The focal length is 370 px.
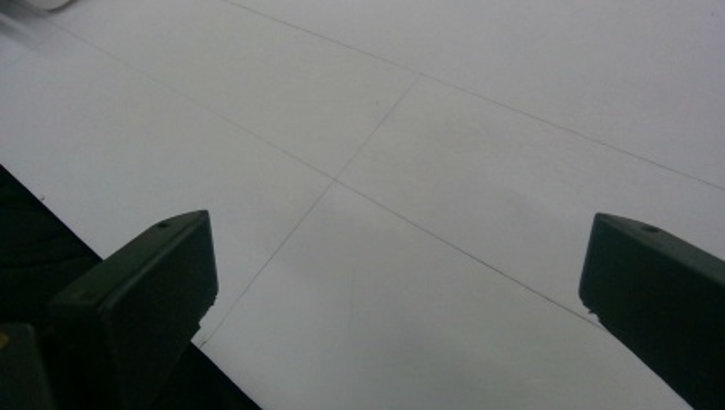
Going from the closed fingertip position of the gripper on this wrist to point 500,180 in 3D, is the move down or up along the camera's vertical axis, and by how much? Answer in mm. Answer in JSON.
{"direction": "up", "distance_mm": 19}

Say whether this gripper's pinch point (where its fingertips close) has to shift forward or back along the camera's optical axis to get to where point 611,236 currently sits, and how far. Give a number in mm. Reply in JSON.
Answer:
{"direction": "back", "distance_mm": 28}

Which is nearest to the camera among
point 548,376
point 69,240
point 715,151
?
point 548,376

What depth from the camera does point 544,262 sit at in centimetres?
17.2

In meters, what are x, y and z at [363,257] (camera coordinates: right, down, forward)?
(0.001, 0.026, 0.186)

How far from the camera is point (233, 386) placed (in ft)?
0.545

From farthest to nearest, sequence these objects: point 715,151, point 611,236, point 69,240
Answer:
point 69,240
point 715,151
point 611,236

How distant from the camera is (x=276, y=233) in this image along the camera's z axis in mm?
199

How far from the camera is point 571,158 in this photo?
195mm

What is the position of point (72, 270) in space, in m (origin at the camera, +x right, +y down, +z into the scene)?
(-0.163, 0.037, 0.208)

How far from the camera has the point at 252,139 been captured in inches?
9.16

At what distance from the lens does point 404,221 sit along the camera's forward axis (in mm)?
192

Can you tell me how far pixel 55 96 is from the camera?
278mm

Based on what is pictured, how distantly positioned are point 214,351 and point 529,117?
0.678 ft

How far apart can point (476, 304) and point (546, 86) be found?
0.139 metres

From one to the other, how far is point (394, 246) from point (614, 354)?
0.102m

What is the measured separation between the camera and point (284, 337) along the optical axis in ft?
0.568

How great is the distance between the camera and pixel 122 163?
0.239m

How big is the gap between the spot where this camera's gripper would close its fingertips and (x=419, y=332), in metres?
0.075

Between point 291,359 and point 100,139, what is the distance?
20.4cm

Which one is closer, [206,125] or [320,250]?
[320,250]

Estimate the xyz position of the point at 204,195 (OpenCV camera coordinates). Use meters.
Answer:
(-0.092, -0.005, 0.217)

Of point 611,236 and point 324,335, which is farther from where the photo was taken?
point 324,335

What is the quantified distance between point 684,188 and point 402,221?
0.137m

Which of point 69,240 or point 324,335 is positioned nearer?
point 324,335

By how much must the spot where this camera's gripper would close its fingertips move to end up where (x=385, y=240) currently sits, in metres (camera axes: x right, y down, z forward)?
(0.003, 0.011, 0.076)

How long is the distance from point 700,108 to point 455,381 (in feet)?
0.639
